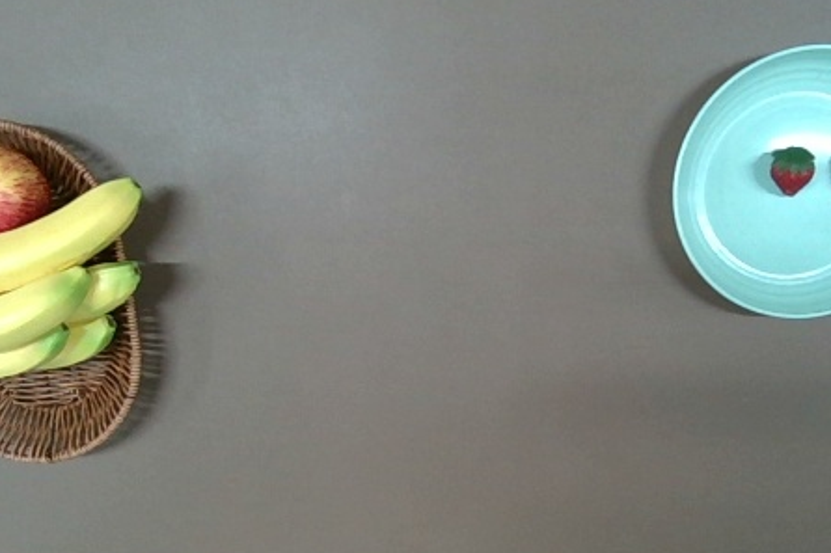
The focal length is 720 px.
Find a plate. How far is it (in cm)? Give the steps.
Location: (792, 259)
Endpoints: (810, 45), (810, 317)
Size in pixels = 317 − 45 = 272 px
Physical size ≈ 19.9 cm
Distance = focal length × physical size / size in pixels = 720 × 19.9 / 272 = 52.7 cm
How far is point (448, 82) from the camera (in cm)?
55.1
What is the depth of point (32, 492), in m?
0.648
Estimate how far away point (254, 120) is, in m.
0.565
